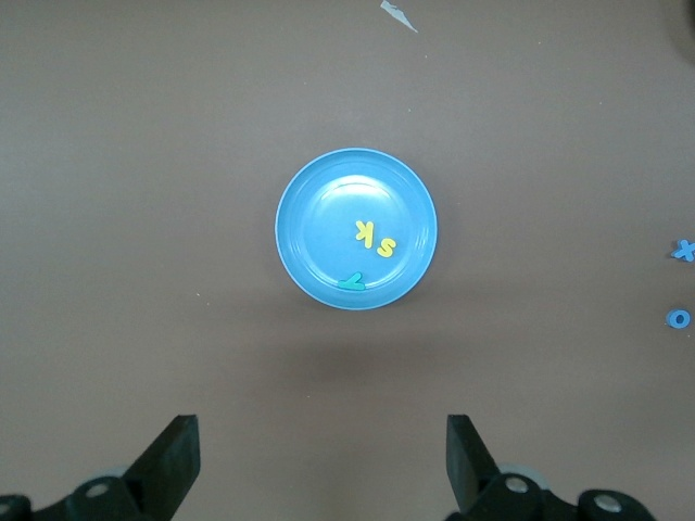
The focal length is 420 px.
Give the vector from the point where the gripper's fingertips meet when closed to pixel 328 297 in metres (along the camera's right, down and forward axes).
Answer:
(-0.018, -0.021, 0.366)

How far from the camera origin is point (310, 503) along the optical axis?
593mm

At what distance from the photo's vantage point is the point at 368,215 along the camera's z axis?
52.6cm

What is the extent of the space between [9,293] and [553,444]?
0.77 metres

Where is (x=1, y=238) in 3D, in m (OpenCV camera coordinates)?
(-0.462, -0.036, 0.552)

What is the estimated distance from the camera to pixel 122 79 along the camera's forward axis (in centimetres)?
51.9

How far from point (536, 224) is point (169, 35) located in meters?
0.51

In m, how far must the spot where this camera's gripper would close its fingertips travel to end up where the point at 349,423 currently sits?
0.44

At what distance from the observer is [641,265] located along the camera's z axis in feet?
1.75

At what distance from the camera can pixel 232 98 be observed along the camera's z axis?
1.699 ft

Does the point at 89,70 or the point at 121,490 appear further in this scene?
the point at 89,70

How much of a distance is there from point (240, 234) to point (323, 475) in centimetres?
35.2

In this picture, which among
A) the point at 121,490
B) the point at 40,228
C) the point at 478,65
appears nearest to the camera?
the point at 121,490

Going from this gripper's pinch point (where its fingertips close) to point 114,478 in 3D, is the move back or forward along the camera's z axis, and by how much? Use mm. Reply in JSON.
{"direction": "back", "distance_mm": 55}

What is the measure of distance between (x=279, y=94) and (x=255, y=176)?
0.10 metres

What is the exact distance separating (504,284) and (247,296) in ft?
1.10

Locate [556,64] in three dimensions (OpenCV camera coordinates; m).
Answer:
(0.247, -0.241, 0.501)

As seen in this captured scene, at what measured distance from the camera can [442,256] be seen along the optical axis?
53.8 centimetres

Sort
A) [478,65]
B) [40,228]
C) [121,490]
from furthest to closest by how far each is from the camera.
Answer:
[40,228]
[478,65]
[121,490]

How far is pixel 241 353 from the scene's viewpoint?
22.21 inches

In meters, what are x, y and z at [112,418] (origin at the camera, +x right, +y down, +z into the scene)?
(-0.334, 0.215, 0.584)

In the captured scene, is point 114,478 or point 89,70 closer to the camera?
point 114,478

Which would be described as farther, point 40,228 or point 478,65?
point 40,228

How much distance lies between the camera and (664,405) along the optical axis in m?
0.56

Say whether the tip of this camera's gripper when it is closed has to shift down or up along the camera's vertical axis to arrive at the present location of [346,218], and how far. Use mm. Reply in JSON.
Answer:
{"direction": "up", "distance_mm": 120}

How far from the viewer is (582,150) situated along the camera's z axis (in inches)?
20.24

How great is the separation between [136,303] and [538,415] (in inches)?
22.04
